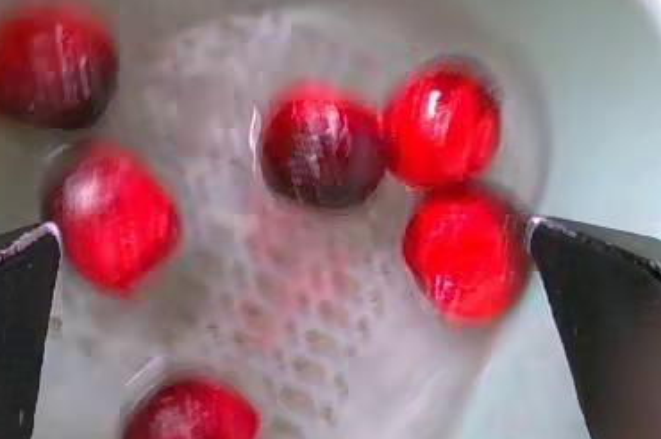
| object width the cherries | 1 inch |
| the cherries camera depth | 6 inches |
| the colander depth from viewpoint | 7 inches |
